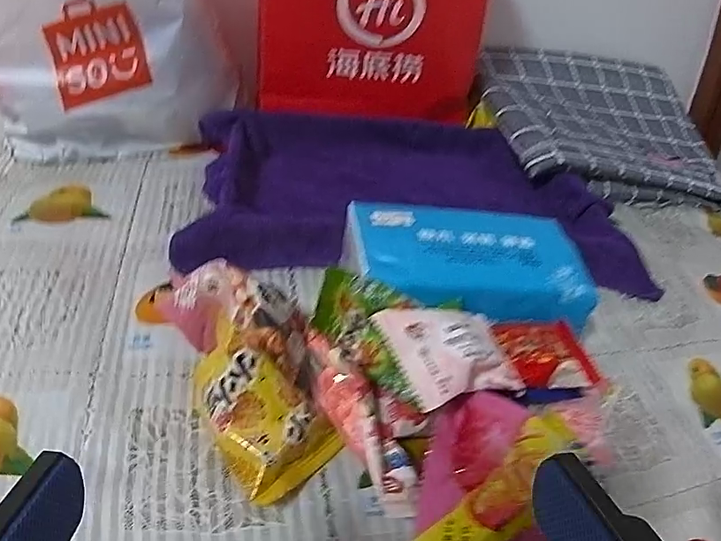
### Turned upside down by a half turn, would the image show the white plastic bag at <86, 20> in its right half?
yes

### If arms enter from the left and right edges of the photo and the nearer arm always does the grasp, should the right arm take the white plastic bag at <86, 20>?
no

